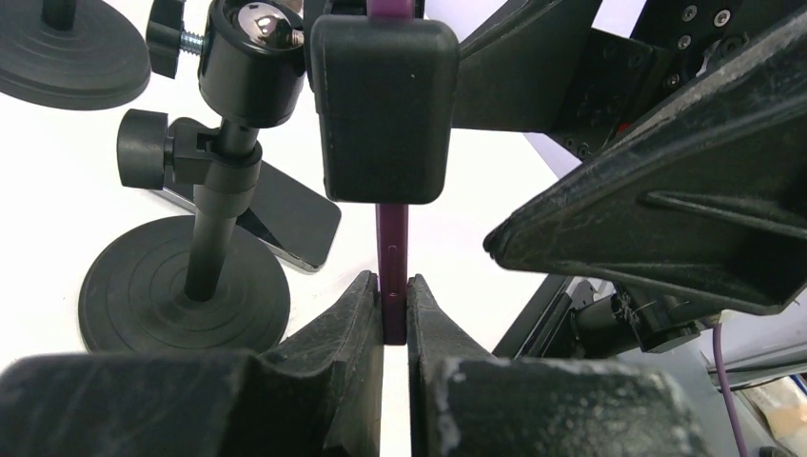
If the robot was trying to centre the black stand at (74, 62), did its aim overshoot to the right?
yes

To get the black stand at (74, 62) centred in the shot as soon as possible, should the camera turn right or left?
left

